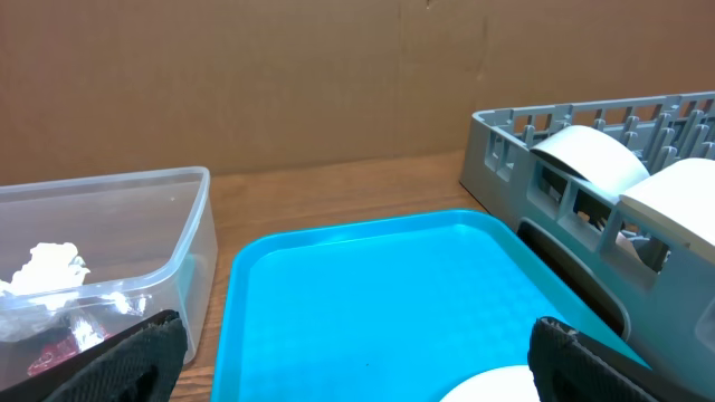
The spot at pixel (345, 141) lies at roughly 62.1 cm from the camera.
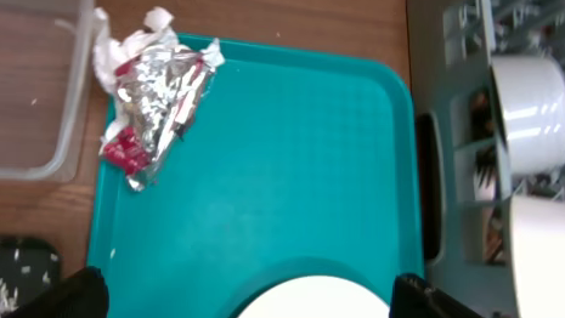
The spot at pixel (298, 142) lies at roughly 39.5 cm from the camera.
